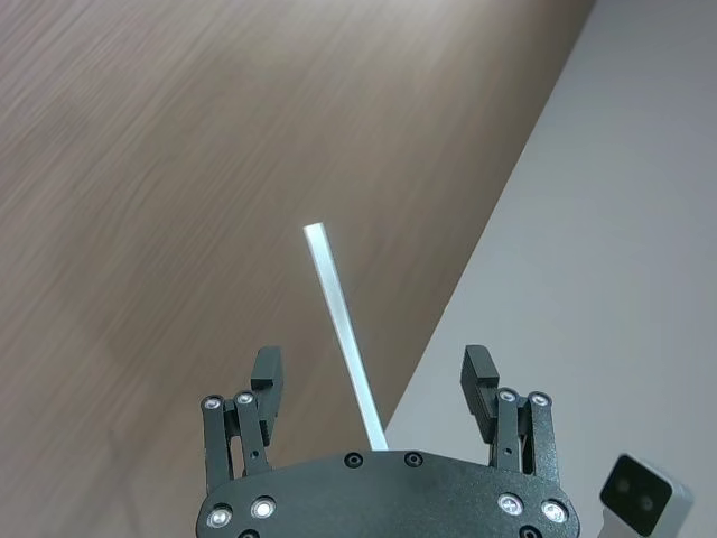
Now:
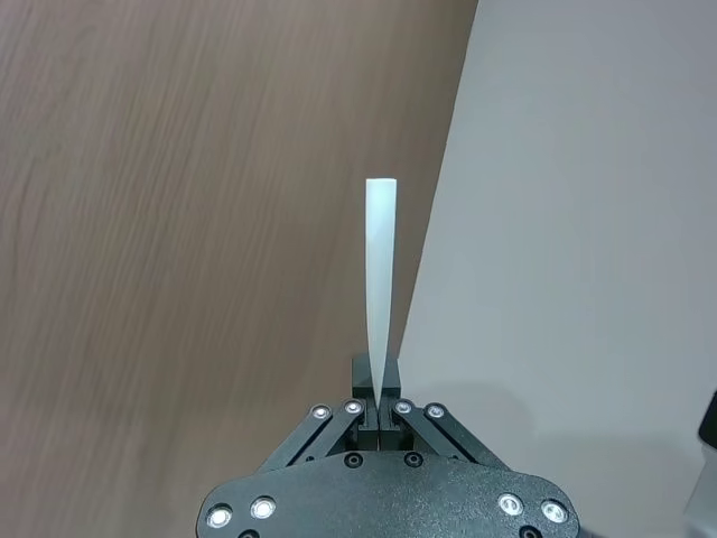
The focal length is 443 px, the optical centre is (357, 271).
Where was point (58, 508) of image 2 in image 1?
[77, 423]
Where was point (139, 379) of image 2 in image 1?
[161, 342]
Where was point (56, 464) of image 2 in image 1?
[85, 387]
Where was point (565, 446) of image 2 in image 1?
hidden
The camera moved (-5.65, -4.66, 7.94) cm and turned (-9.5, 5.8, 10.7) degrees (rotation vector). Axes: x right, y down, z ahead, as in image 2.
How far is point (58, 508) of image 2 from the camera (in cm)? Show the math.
In image 1: (77, 423)
Lens distortion: small
With the camera's turn undone = (77, 423) rotated by (9.5, -5.8, -10.7) degrees = (55, 406)
Disparity in y = 406 − 508 = -102 px
Pixels from centre = 406 − 271 = 135 px
Depth = (focal length × move down − pixels from centre × move ahead) ÷ disparity = (443 × (-4.66) − 135 × 7.94) ÷ (-102) = (-2064.38 − 1071.9) ÷ (-102) = -3136.28 ÷ (-102) = 30.7 cm
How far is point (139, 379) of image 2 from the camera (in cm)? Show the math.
In image 1: (161, 342)
Lens distortion: small
With the camera's turn undone = (161, 342) rotated by (9.5, -5.8, -10.7) degrees = (120, 310)
Disparity in y = 310 − 379 = -69 px
Pixels from centre = 310 − 271 = 39 px
Depth = (focal length × move down − pixels from centre × move ahead) ÷ disparity = (443 × (-4.66) − 39 × 7.94) ÷ (-69) = (-2064.38 − 309.66) ÷ (-69) = -2374.04 ÷ (-69) = 34.4 cm
